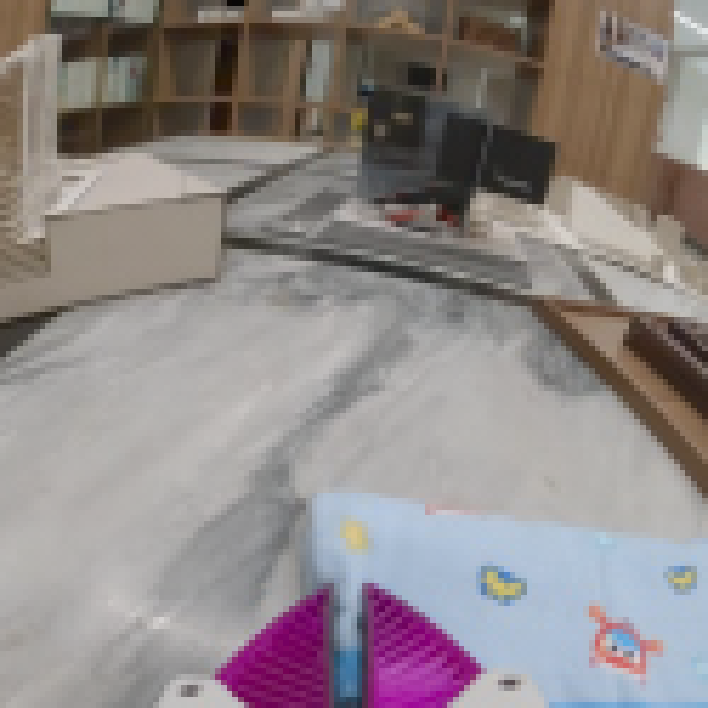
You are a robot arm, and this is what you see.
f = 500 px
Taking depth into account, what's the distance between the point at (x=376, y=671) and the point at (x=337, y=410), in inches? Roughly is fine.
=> 9
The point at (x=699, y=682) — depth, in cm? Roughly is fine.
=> 15
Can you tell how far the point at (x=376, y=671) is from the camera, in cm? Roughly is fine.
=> 10
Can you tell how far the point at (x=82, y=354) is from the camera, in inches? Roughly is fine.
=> 13
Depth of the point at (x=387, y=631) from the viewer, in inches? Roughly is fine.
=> 4
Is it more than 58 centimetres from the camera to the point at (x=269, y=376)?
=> No.
